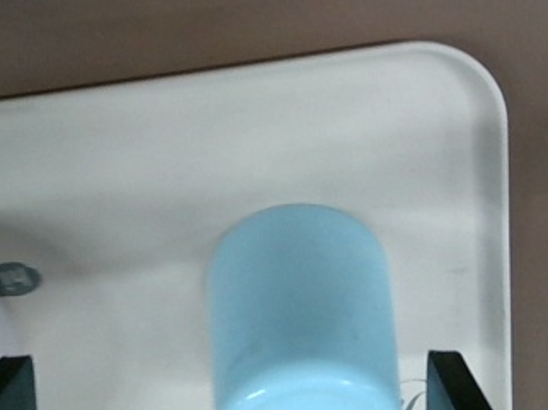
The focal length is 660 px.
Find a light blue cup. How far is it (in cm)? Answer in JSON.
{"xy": [302, 329], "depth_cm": 20.6}
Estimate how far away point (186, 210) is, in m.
0.259
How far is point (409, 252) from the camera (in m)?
0.269
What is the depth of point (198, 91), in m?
0.243
